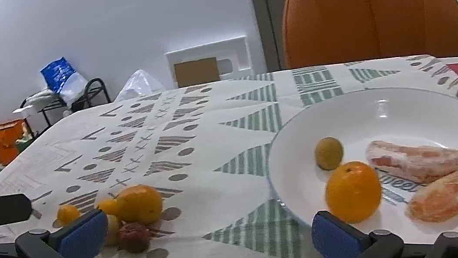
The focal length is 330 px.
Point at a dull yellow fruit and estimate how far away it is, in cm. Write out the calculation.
Pixel: (329, 150)
Edge pixels: (329, 137), (329, 170)
Span in the image = 170 - 137 = 33 px
Real span: about 2.8 cm
Distance = focal length * real span / span in the image = 330 * 2.8 / 33 = 28.0 cm
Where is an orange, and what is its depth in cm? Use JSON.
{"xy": [354, 189], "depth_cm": 19.5}
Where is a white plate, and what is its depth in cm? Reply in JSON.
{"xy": [405, 117], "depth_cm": 26.7}
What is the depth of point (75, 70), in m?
1.96
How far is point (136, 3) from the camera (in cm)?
168.2
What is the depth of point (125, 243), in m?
0.24
